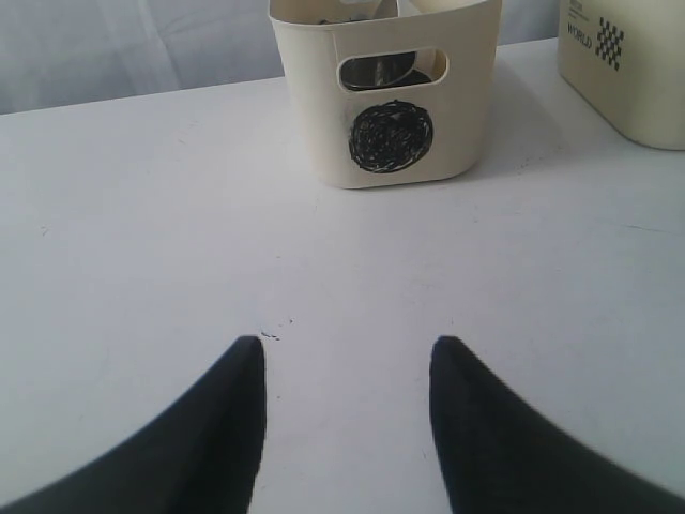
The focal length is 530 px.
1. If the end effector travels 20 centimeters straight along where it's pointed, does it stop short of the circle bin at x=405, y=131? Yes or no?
Yes
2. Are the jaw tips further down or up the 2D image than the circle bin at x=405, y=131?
The jaw tips are further down in the 2D image.
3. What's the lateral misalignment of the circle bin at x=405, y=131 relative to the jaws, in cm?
4.8 centimeters to the right, approximately.
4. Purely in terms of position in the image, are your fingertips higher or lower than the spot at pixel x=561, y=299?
In the image, the fingertips appear lower than the spot at pixel x=561, y=299.
